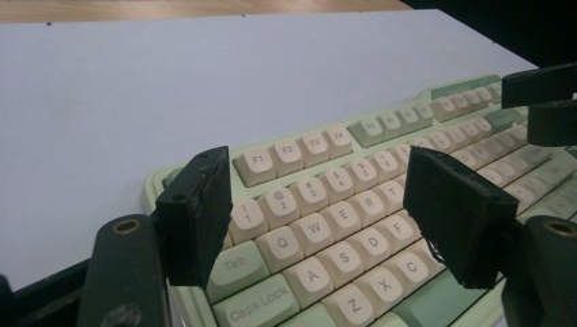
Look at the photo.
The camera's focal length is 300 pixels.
What's the range from the camera to the spot at (18, 214), in centimeters? Number only. -> 15.1
I want to know how far the spot at (414, 307) is from the camera. (in centimeters) Number only. -> 13.0
Next, the distance between the spot at (414, 307) and the spot at (18, 214). (in centimeters) Number only. -> 20.0
Checking: how far is the spot at (509, 170) from my camera right now, in centimeters? Number only. -> 20.6
which is nearer, the spot at (178, 151) or the spot at (513, 228) -> spot at (513, 228)
What is the direct line distance between the spot at (178, 151) and the spot at (513, 228), in centimeters? Number only. -> 18.4
Give me the range from the camera to the spot at (36, 240). (in centimeters) Number only. -> 14.5
distance from the spot at (509, 170) to the spot at (493, 113), in centimeters? Number only. -> 6.5
